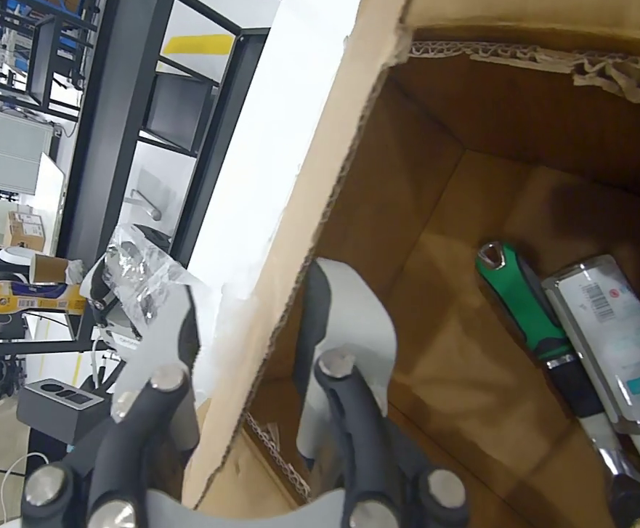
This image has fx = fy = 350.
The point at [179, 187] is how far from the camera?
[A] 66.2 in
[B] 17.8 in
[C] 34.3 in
A
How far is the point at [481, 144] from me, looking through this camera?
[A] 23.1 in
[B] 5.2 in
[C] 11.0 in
C
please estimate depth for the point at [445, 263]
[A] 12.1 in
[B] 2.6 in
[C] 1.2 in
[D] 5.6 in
A
